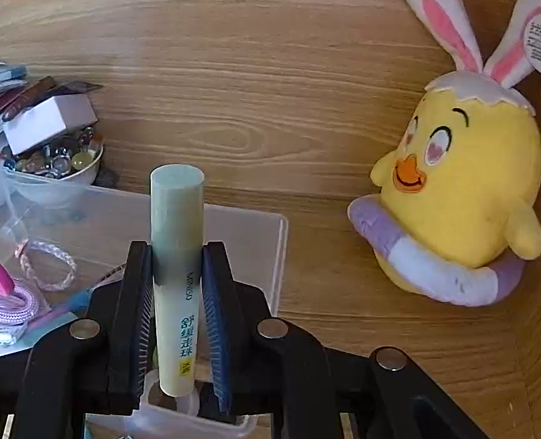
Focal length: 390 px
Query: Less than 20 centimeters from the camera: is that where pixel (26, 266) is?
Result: No
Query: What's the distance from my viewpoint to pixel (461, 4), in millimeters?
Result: Approx. 258 millimeters
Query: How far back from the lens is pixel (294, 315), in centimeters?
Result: Approx. 30.4 centimeters
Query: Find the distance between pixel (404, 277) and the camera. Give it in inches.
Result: Approx. 10.2 inches
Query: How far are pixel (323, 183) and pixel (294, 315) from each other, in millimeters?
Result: Approx. 166 millimeters
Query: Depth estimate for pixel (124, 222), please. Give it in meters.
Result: Approx. 0.305 meters
